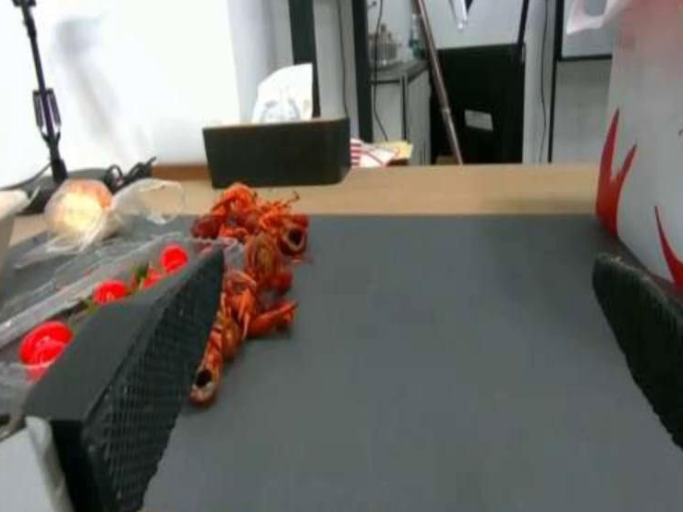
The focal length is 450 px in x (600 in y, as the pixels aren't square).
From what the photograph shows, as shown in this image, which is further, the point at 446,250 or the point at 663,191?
the point at 446,250

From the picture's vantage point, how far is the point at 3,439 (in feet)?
0.221

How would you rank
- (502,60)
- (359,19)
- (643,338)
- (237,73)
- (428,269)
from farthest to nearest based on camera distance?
(502,60) > (359,19) > (237,73) > (428,269) > (643,338)

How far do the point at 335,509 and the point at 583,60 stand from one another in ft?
8.271

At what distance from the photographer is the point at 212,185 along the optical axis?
2.611ft

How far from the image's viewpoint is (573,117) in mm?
2363

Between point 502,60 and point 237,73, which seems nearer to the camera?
point 237,73

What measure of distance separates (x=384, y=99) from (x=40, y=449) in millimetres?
1820

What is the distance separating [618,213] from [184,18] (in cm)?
76.3

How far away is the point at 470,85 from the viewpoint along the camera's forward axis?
2.521m

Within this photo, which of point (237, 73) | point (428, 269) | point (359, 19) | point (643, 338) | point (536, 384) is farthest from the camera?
point (359, 19)

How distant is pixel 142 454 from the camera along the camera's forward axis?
87mm

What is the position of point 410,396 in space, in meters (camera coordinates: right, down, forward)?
(0.045, 0.068, 0.291)

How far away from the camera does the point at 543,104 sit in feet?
7.838

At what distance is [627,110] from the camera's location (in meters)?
0.371

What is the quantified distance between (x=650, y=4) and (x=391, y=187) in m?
0.418

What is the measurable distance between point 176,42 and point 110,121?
211 mm

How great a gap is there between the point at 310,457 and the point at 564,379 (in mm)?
166

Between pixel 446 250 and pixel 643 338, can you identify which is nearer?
pixel 643 338

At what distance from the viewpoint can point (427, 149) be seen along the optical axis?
8.603ft

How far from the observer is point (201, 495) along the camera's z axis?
24.6 cm

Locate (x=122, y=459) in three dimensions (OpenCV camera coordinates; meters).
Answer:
(-0.038, 0.026, 0.080)

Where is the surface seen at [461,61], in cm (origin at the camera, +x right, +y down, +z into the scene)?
(68.9, -83.4, 251.9)
